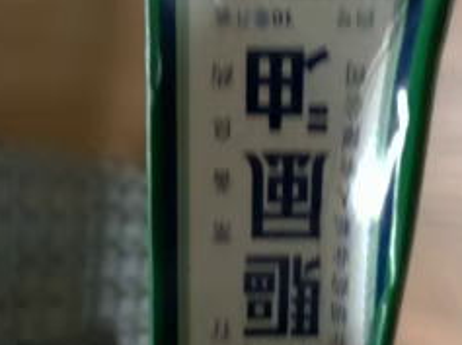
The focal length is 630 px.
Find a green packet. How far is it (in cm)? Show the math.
Position in the image: (297, 20)
Edges: (153, 244), (410, 244)
Span in pixels = 410 - 153 = 257 px
True span ≈ 2.7 cm
Depth = focal length * true span / span in pixels = 630 * 2.7 / 257 = 6.6 cm
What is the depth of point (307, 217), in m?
0.067
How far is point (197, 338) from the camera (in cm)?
7.0
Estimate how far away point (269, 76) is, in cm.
6.4
